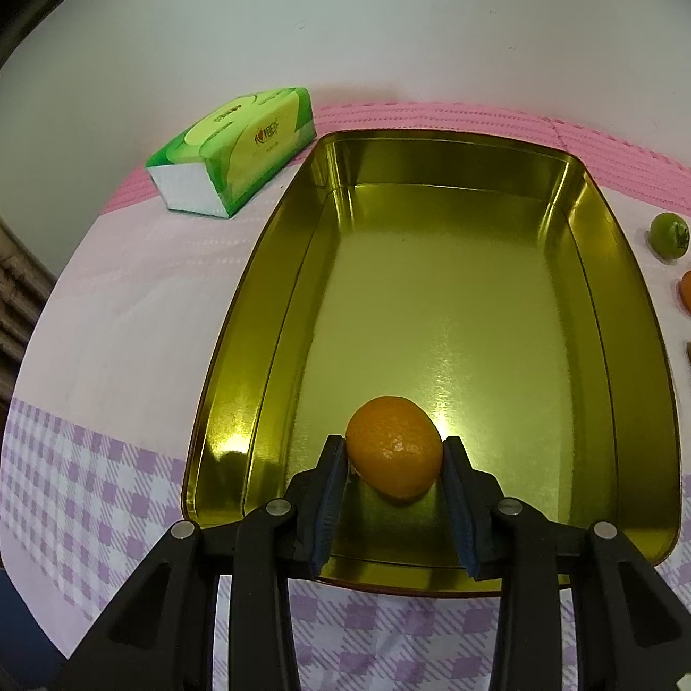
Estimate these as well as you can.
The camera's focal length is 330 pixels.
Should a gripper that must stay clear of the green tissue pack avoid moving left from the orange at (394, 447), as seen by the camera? yes
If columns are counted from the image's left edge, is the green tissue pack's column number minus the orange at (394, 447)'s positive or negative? negative
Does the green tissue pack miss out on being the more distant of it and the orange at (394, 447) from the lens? no
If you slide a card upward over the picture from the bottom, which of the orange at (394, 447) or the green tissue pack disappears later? the green tissue pack
